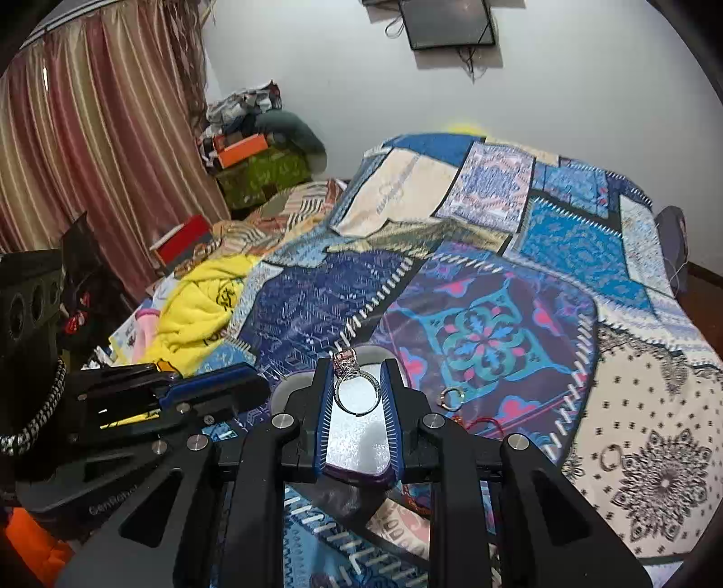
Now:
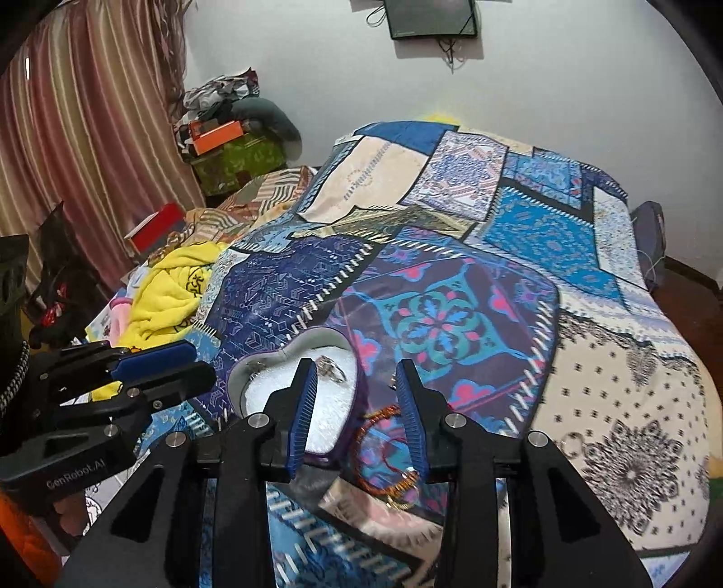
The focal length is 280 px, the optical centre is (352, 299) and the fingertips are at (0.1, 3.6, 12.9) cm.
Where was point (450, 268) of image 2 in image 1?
[493, 283]
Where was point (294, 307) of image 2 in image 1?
[337, 324]
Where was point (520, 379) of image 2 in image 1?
[564, 394]
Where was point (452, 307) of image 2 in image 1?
[497, 322]
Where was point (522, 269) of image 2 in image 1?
[560, 282]
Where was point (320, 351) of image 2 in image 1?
[366, 368]
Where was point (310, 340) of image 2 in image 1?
[355, 358]
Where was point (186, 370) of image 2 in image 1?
[240, 384]
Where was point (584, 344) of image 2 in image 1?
[622, 357]
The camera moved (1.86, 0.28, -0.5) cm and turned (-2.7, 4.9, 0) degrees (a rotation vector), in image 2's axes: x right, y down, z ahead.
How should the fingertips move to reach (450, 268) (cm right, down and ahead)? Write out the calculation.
Same point in image 1: (493, 283)
Lens distortion: too large to triangulate
Depth by eye ≈ 26.1 cm
Right of the camera ≈ 9.6 cm
Down from the camera ≈ -3.0 cm
Offset = (right, down, depth) - fingertips = (9.6, -3.0, 26.1) - (0.1, 3.6, 12.9) = (9.5, -6.6, 13.2) cm
Between the fingers? no
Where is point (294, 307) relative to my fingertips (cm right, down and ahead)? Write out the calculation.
Same point in image 1: (337, 324)
Lens distortion: small
Without the rotation = (337, 324) rotated by (2.7, -4.9, 0) degrees = (313, 311)
Disparity in x = 313 - 294 = 19 px
Pixels from centre = 313 - 352 = -39 px
Depth = (focal length * move right - pixels from centre * move ahead) / disparity = (280 * 1.86 - (-39) * (-0.5)) / 19 = (520.8 - 19.5) / 19 = 501.3 / 19 = 26.4 cm
Right of the camera = (x - centre x) * depth / focal length = (294 - 352) * 26.4 / 280 = -5.5 cm
Down from the camera = (y - centre y) * depth / focal length = (307 - 299) * 26.4 / 280 = 0.8 cm
Offset = (right, down, depth) - fingertips = (-5.5, 0.8, 26.4) - (0.1, 3.6, 12.9) = (-5.6, -2.8, 13.5) cm
Between the fingers? no
